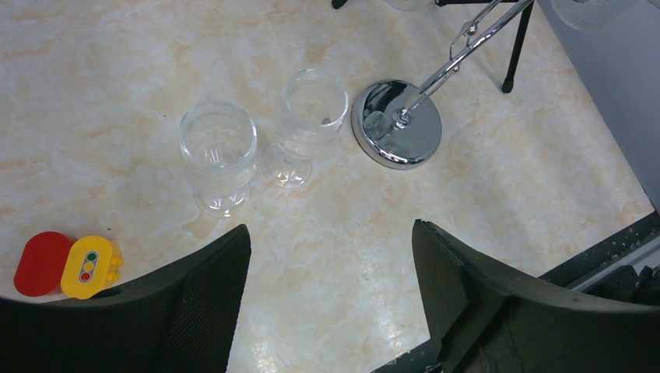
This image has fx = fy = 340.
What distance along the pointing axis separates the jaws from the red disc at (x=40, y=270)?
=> 2.6 inches.
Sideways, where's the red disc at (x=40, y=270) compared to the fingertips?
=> Left 11.4 inches.
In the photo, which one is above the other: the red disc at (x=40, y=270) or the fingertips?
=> The fingertips.
